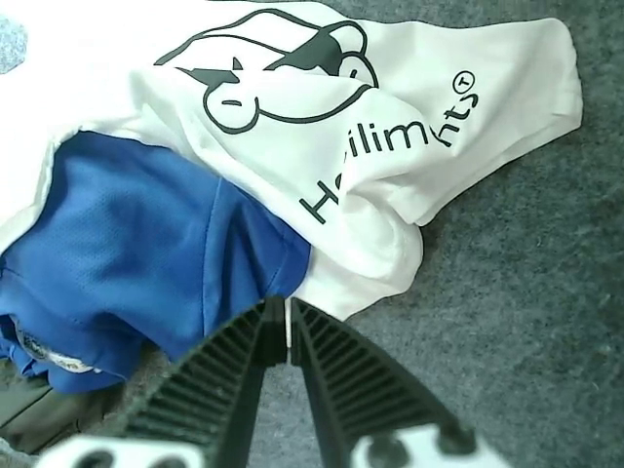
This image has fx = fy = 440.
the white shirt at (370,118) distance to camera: 0.218 m
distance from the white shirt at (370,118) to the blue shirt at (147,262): 0.127 m
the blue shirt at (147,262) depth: 0.204 m
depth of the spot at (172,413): 0.085 m
